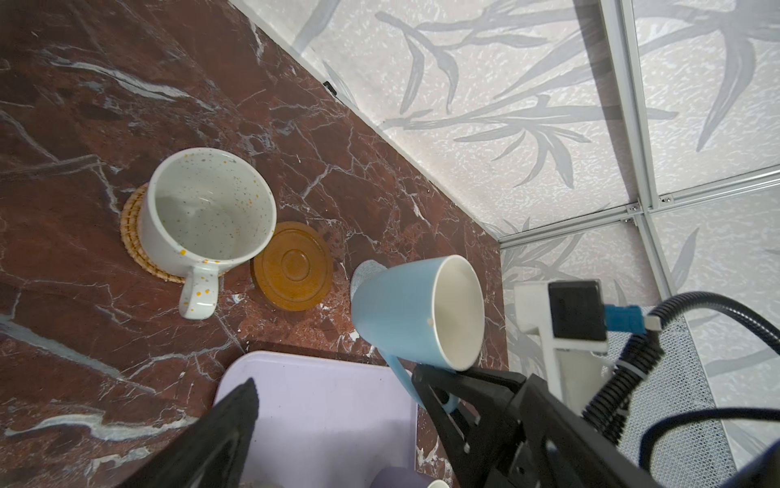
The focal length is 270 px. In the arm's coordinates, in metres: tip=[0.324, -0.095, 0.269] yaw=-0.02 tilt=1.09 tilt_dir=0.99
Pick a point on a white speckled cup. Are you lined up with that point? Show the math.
White speckled cup: at (206, 206)
Where the gripper would land if lowered vertically: (188, 377)
Offset right in the picture ≈ -0.023 m, ignoring height (the point only appears right of the landing spot because of the viewpoint)
Offset up in the picture ≈ 0.154 m
Picture right, in the arm's axes = (cos(yaw), sin(yaw)) = (cos(-0.02), sin(-0.02)) = (1.000, -0.020)
Picture up, in the arm's axes = (-sin(yaw), cos(yaw)) = (0.020, 1.000)
Move = offset right * picture right + offset up * picture up = -0.023 * (1.000, -0.020) + 0.154 * (0.020, 1.000) = (-0.020, 0.154) m
Target = tip + move = (0.324, -0.095) + (-0.020, 0.154) = (0.304, 0.059) m
Length of the move = sqrt((-0.020)^2 + 0.154^2) = 0.155 m
Lined up (within 0.02 m)? 0.155 >= 0.02, so no
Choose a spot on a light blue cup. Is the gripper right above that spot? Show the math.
Light blue cup: at (415, 312)
Where the gripper would land if lowered vertically: (188, 377)
Offset right in the picture ≈ 0.084 m
Offset up in the picture ≈ 0.043 m
Picture right, in the arm's axes = (cos(yaw), sin(yaw)) = (cos(-0.02), sin(-0.02)) = (1.000, -0.020)
Picture up, in the arm's axes = (-sin(yaw), cos(yaw)) = (0.020, 1.000)
Move = offset right * picture right + offset up * picture up = 0.084 * (1.000, -0.020) + 0.043 * (0.020, 1.000) = (0.085, 0.041) m
Target = tip + move = (0.324, -0.095) + (0.085, 0.041) = (0.409, -0.054) m
Length of the move = sqrt(0.085^2 + 0.041^2) = 0.094 m
Lined up (within 0.02 m)? 0.094 >= 0.02, so no
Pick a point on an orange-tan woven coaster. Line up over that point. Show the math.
Orange-tan woven coaster: at (131, 230)
Where the gripper would land if lowered vertically: (188, 377)
Offset right in the picture ≈ -0.072 m
Offset up in the picture ≈ 0.117 m
Picture right, in the arm's axes = (cos(yaw), sin(yaw)) = (cos(-0.02), sin(-0.02)) = (1.000, -0.020)
Picture up, in the arm's axes = (-sin(yaw), cos(yaw)) = (0.020, 1.000)
Move = offset right * picture right + offset up * picture up = -0.072 * (1.000, -0.020) + 0.117 * (0.020, 1.000) = (-0.070, 0.118) m
Target = tip + move = (0.324, -0.095) + (-0.070, 0.118) = (0.254, 0.023) m
Length of the move = sqrt((-0.070)^2 + 0.118^2) = 0.137 m
Lined up before the move (within 0.02 m)? 0.137 >= 0.02, so no
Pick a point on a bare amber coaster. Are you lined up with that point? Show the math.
Bare amber coaster: at (291, 266)
Where the gripper would land if lowered vertically: (188, 377)
Offset right in the picture ≈ 0.084 m
Offset up in the picture ≈ 0.119 m
Picture right, in the arm's axes = (cos(yaw), sin(yaw)) = (cos(-0.02), sin(-0.02)) = (1.000, -0.020)
Picture up, in the arm's axes = (-sin(yaw), cos(yaw)) = (0.020, 1.000)
Move = offset right * picture right + offset up * picture up = 0.084 * (1.000, -0.020) + 0.119 * (0.020, 1.000) = (0.086, 0.117) m
Target = tip + move = (0.324, -0.095) + (0.086, 0.117) = (0.410, 0.022) m
Length of the move = sqrt(0.086^2 + 0.117^2) = 0.145 m
Lined up (within 0.02 m)? 0.145 >= 0.02, so no
